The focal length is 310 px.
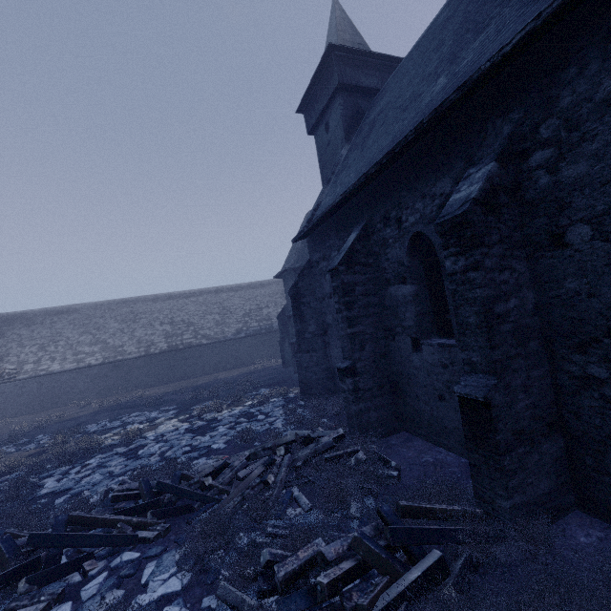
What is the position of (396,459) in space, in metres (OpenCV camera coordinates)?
(2.21, 3.74, 7.40)

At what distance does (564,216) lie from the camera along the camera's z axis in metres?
4.46

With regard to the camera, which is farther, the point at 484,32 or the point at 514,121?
the point at 484,32

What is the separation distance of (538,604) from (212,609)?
4.08 meters

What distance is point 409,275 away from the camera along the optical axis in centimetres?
775

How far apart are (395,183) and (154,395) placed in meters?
22.0

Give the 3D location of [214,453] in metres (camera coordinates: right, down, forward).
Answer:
(-2.90, 4.72, 9.72)

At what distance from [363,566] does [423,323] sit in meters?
5.26

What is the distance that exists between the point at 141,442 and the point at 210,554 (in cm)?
826

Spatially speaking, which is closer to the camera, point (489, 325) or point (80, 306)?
point (489, 325)

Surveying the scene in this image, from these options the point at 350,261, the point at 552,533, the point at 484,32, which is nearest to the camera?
the point at 552,533

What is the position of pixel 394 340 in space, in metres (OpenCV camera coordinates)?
(2.54, 0.99, 8.70)

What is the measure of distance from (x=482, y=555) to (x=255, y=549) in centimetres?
332

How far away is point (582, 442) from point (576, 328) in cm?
177

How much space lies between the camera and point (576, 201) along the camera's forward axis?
4.31m

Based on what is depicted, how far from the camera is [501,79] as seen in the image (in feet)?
16.4

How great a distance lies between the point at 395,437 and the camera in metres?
8.59

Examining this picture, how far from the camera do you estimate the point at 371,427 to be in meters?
8.56

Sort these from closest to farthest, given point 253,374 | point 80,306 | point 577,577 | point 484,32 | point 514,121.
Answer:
point 577,577 < point 514,121 < point 484,32 < point 253,374 < point 80,306

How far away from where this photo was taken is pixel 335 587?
3.73 meters

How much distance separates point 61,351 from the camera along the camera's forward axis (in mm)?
26641

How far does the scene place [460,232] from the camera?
492 cm
